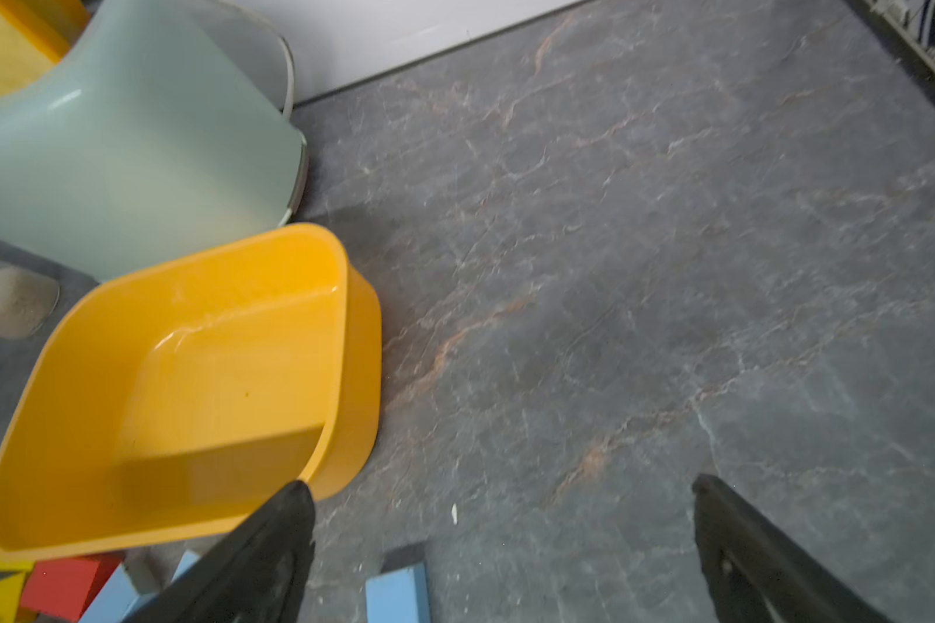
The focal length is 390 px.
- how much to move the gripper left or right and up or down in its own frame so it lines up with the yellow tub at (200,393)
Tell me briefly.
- Shift 236 millimeters to the left and 125 millimeters down.
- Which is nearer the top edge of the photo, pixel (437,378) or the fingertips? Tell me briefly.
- Pixel (437,378) is closer to the top edge than the fingertips.
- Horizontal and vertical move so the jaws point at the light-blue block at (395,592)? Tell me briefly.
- That's 57 millimeters to the left and 145 millimeters down.
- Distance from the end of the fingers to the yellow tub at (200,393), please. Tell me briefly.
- 315 millimeters from the fingertips.
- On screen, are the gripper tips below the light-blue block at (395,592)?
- No.
